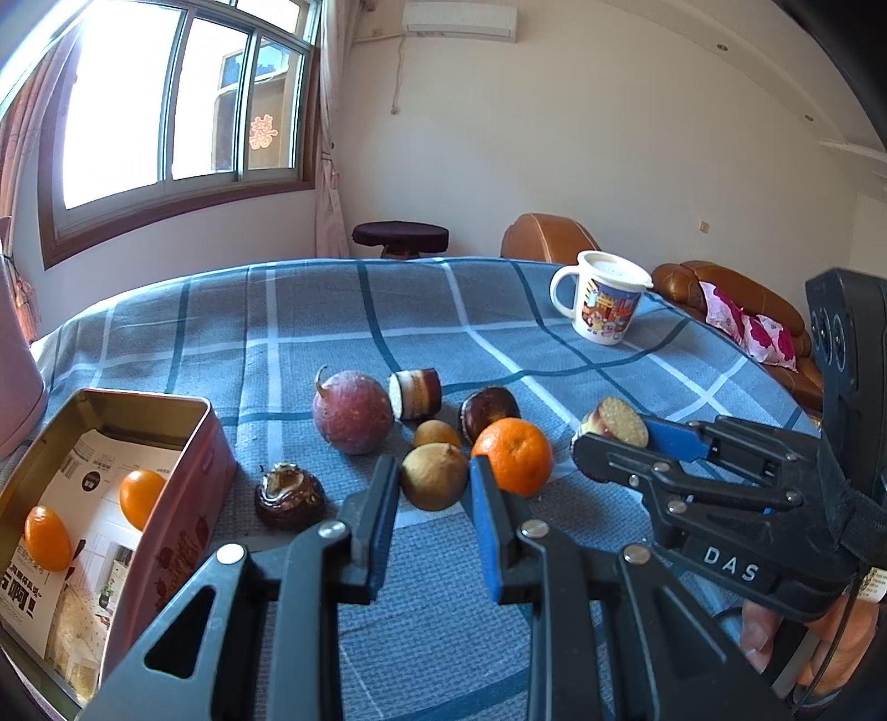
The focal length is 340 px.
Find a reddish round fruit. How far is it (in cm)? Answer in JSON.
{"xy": [352, 414], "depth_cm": 18.4}
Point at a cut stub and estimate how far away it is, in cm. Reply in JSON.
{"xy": [614, 419], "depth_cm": 14.6}
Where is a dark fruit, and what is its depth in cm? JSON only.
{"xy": [491, 404], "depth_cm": 21.8}
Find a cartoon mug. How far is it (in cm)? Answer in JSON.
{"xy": [611, 286], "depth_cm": 33.9}
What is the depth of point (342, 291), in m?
0.350
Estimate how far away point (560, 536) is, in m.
0.074
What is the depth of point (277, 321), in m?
0.317
